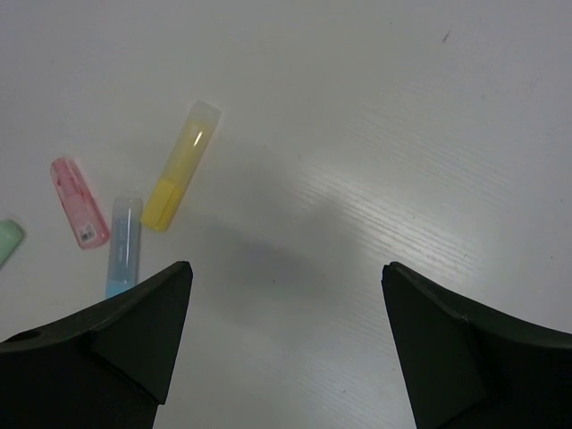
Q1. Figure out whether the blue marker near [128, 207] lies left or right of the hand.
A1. Left.

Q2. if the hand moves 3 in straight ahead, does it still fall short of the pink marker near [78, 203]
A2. Yes.

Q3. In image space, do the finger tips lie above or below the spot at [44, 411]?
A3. Above.

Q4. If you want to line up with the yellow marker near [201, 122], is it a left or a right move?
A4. Left.

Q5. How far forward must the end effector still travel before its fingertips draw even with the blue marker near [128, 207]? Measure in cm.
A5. About 12.7 cm.

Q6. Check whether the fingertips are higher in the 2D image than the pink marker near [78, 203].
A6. No.

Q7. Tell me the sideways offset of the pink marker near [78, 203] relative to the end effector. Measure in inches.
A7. 7.2 in left.

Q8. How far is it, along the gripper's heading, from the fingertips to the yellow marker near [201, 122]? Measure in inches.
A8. About 6.9 in.

